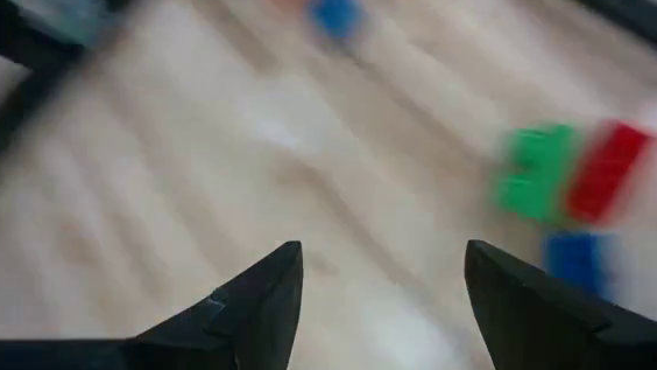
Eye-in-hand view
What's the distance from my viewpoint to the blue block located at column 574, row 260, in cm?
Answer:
23 cm.
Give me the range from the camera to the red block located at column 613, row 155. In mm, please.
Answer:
233 mm.
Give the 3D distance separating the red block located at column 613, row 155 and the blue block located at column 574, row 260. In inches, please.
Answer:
3 in.
